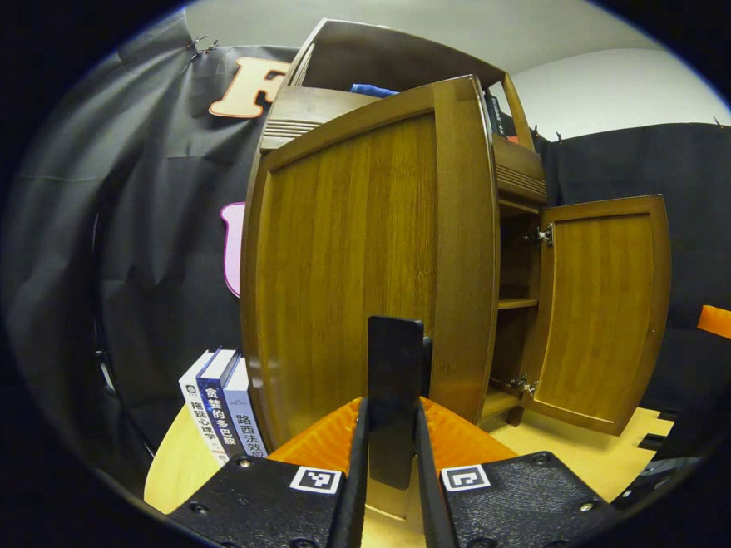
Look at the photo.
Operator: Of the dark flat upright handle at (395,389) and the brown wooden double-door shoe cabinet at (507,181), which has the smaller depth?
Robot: It's the dark flat upright handle.
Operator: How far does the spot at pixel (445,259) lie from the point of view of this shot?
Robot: Looks like 14.0 cm.
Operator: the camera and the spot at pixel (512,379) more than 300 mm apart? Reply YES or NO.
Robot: YES.
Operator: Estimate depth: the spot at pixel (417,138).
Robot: Close to 15.1 cm.
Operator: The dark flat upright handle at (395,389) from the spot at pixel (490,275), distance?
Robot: 8.0 cm or so.
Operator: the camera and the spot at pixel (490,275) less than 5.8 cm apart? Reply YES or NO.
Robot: NO.
